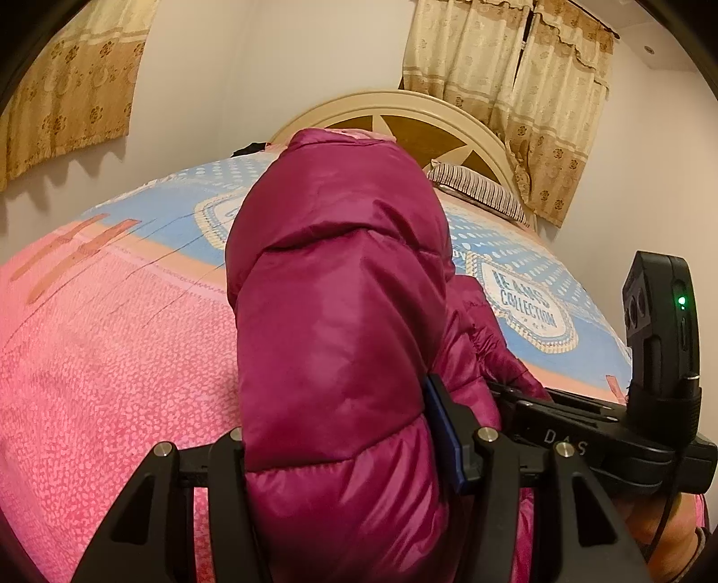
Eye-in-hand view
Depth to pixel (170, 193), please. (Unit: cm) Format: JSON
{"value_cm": 53.6}

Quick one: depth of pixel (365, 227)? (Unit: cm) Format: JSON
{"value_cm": 9.2}

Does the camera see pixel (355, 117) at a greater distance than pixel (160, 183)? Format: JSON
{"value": true}

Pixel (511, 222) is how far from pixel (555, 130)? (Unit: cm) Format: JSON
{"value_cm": 76.3}

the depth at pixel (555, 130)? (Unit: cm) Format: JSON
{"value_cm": 114.2}

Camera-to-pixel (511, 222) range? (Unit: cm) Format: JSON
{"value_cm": 135.9}

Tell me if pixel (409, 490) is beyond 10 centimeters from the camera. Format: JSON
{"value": false}

